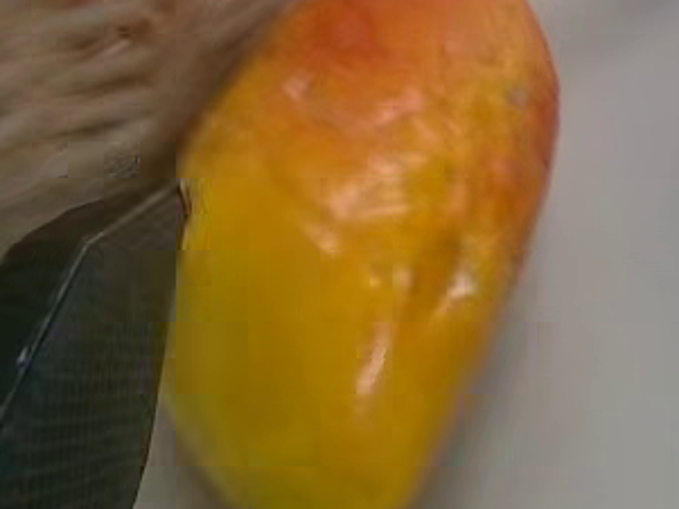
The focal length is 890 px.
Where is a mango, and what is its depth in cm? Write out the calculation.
Position in the image: (364, 174)
Opposite edges: (181, 173), (507, 293)
Apparent size = √((507 − 181)² + (293 − 173)²) = 347 px
True size ≈ 5.2 cm
Distance from the camera = focal length × true size ÷ apparent size = 890 × 5.2 ÷ 347 = 13.3 cm
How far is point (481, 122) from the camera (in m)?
0.136
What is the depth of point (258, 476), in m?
0.112
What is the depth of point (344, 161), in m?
0.125
